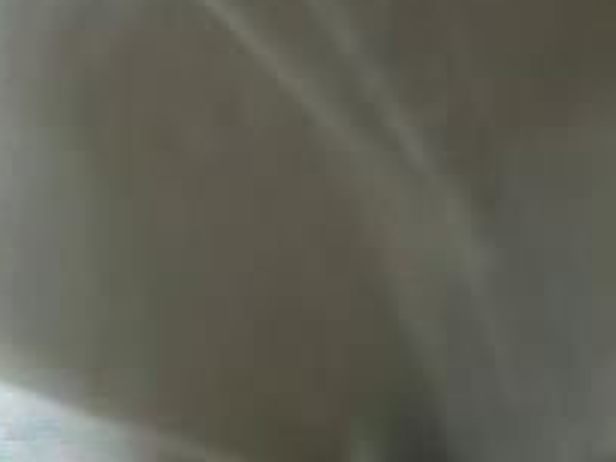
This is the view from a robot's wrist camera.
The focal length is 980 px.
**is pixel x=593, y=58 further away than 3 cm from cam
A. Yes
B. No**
A.

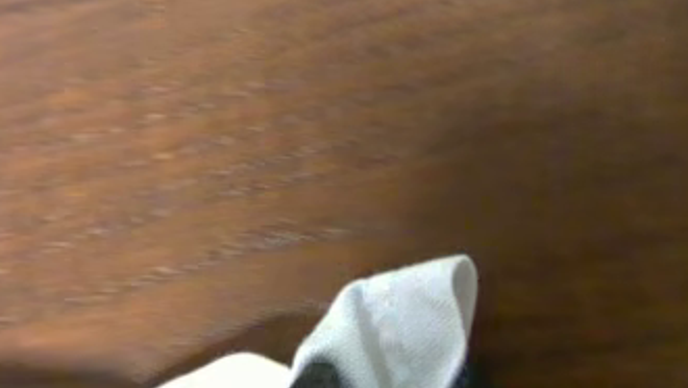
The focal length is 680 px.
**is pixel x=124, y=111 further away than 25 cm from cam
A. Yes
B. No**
B.

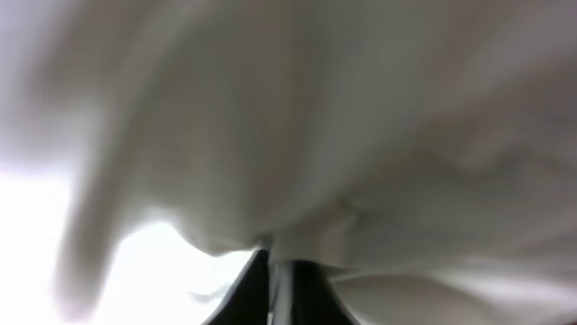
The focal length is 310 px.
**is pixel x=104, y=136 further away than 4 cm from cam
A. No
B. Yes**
B.

